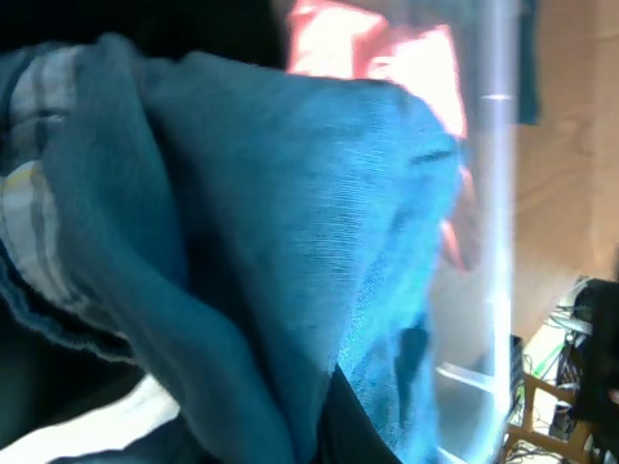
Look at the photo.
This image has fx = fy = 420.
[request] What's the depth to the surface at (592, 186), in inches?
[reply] Somewhere near 28.5in.
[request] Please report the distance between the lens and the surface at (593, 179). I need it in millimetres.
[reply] About 724mm.
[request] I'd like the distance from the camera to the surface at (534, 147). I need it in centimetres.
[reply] Approximately 53.4cm.
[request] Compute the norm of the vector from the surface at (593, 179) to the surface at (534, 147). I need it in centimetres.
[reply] Just about 27.4cm.
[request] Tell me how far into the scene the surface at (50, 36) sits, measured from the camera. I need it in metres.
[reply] Close to 0.158m.
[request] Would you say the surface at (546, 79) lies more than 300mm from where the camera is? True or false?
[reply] true
